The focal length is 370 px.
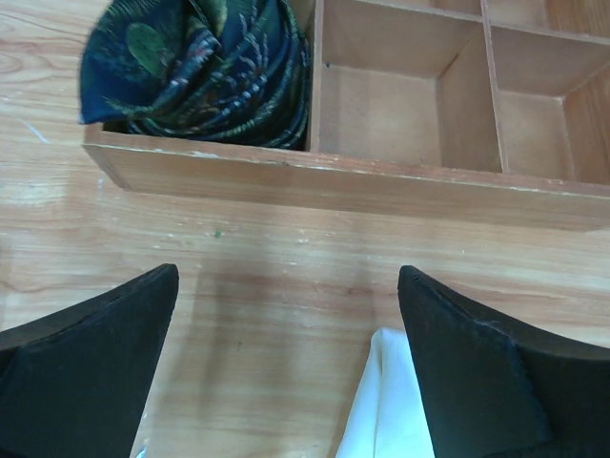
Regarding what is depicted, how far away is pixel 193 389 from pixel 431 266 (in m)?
0.131

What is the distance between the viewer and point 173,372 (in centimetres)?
16.4

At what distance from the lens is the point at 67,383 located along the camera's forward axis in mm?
80

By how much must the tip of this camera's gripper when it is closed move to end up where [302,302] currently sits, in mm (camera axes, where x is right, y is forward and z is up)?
(7, 31, -18)

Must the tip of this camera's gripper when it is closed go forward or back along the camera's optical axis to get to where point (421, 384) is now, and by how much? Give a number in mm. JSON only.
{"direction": "back", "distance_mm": 27}

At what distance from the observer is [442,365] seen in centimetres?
10.4

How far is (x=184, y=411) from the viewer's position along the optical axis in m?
0.160

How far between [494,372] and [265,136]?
0.385 ft

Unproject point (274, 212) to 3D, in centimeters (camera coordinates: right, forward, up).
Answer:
(-1.4, 19.1, 0.7)

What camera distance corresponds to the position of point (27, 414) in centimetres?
6.9

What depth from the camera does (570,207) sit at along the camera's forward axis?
6.95 inches

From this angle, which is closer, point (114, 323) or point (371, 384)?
point (114, 323)

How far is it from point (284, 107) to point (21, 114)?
5.42 inches

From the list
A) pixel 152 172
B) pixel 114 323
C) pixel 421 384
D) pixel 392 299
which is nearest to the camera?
pixel 114 323

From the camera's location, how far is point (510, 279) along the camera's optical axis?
201mm

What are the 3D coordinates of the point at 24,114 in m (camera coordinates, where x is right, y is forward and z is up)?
(-0.140, 0.184, 0.057)

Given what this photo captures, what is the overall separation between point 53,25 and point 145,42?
11.1cm

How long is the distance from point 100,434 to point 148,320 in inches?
1.42

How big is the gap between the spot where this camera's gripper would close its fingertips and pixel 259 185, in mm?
44

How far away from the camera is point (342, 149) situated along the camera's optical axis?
0.202 m

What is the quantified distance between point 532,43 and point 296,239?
0.160m

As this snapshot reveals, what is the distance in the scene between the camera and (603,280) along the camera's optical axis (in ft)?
0.687

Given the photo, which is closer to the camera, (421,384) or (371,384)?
(421,384)

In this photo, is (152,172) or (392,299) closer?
(152,172)

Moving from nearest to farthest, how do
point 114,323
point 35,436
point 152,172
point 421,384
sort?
1. point 35,436
2. point 114,323
3. point 421,384
4. point 152,172

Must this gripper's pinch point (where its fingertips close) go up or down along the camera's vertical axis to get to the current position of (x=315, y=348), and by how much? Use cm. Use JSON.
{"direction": "down", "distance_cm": 3.8}

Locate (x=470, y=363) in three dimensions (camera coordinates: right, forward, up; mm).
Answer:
(40, 87, -32)
